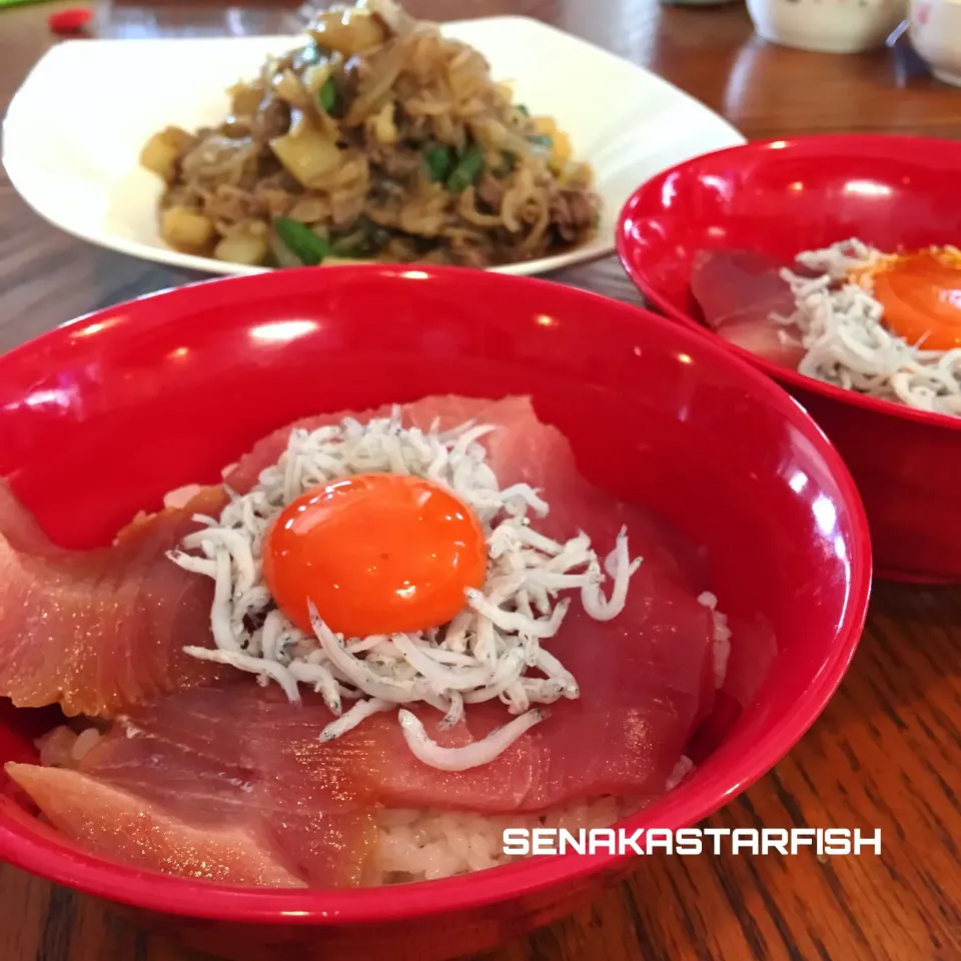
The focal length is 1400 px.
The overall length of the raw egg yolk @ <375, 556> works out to 0.040 meters.
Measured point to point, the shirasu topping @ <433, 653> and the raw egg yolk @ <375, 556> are 0.020 meters apart.
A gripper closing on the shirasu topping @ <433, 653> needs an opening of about 0.081 meters.
